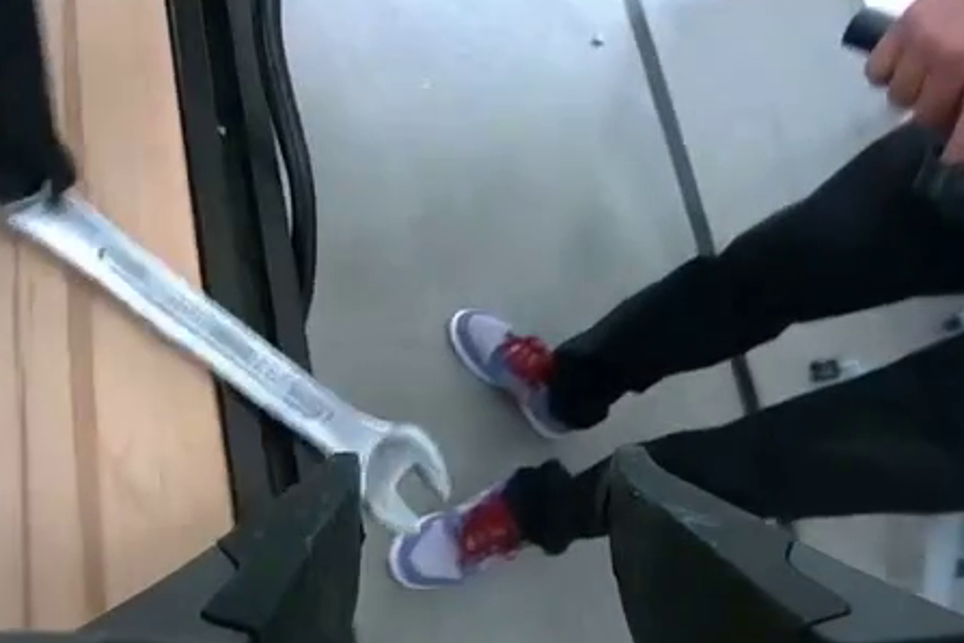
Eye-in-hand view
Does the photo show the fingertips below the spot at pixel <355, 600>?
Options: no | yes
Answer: no
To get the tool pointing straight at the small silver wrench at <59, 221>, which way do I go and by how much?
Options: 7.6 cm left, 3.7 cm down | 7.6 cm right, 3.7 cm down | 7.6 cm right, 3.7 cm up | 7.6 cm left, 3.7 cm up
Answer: 7.6 cm left, 3.7 cm up
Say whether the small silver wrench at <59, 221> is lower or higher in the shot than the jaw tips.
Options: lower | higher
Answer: higher
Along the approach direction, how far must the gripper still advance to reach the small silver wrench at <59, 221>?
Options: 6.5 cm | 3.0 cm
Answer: 3.0 cm
